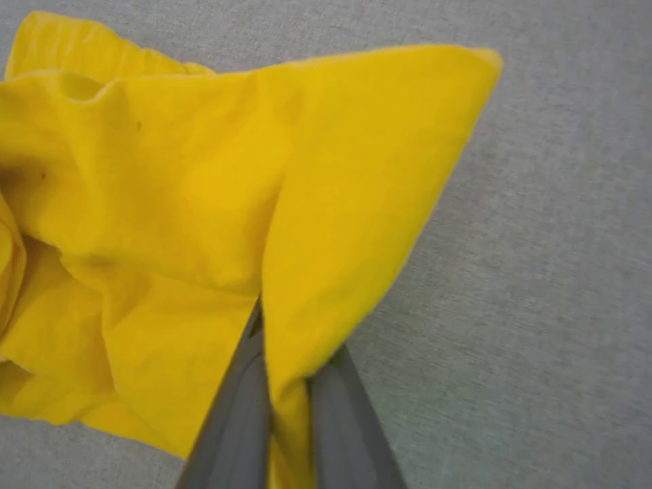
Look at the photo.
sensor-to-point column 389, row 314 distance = 13.6 centimeters
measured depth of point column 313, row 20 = 17.1 centimeters
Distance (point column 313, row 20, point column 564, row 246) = 15.8 centimeters
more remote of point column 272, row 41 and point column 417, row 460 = point column 272, row 41
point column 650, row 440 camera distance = 12.7 centimeters
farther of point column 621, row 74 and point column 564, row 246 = point column 621, row 74
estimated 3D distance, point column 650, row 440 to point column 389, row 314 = 10.4 centimeters
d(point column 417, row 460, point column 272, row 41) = 19.9 centimeters
